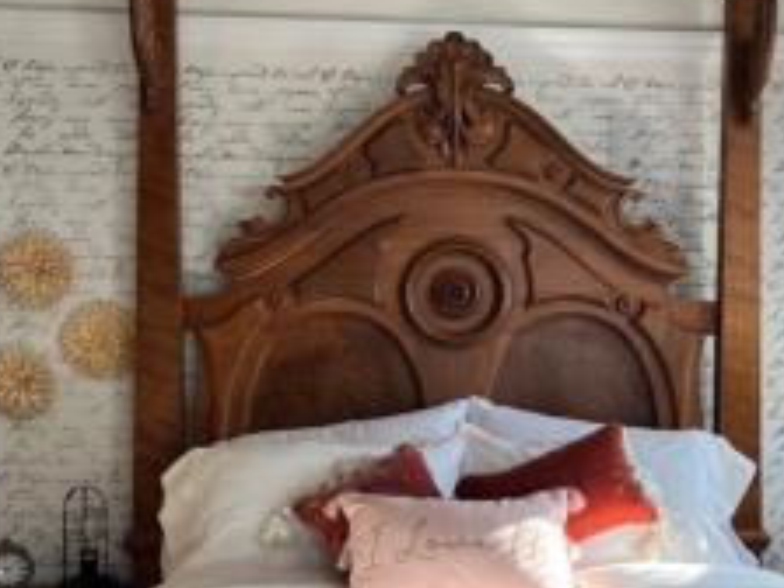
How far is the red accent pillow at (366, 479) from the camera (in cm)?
311.6
